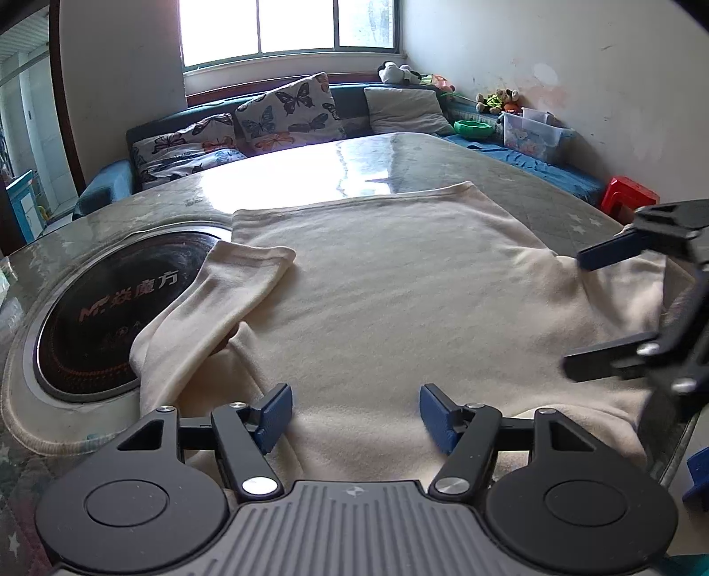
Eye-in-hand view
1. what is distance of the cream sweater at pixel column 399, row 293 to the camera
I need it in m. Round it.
Estimated at 0.23 meters.
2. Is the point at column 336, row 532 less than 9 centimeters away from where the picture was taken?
Yes.
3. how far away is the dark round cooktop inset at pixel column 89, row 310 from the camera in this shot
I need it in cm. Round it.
I'd estimate 23 centimeters.
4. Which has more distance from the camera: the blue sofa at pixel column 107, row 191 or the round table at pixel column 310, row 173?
The blue sofa is further away.
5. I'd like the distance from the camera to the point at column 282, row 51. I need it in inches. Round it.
It's about 82 inches away.
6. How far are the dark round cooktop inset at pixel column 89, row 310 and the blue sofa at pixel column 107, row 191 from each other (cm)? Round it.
Roughly 116 centimeters.
